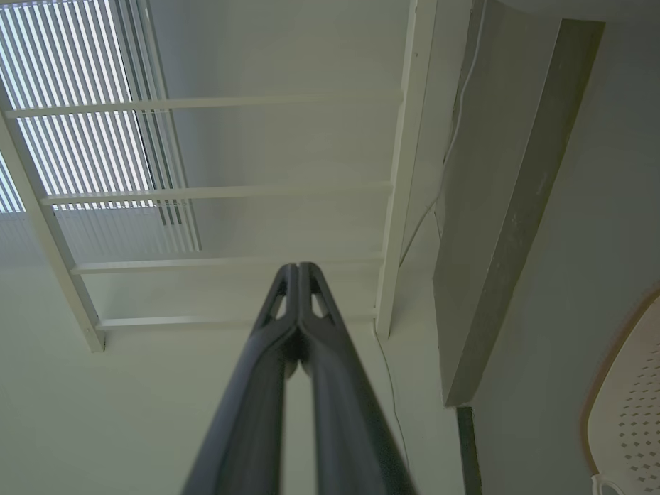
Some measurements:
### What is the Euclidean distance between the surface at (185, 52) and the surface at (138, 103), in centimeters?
Looks like 23.3 centimeters.

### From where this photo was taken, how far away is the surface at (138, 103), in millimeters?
Maybe 656 millimeters.

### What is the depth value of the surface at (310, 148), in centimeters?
97.9 centimeters or so.

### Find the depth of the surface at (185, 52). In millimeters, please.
Depth: 797 millimeters.

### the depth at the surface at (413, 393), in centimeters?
It's roughly 103.1 centimeters from the lens.

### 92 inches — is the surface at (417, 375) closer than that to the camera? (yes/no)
Yes

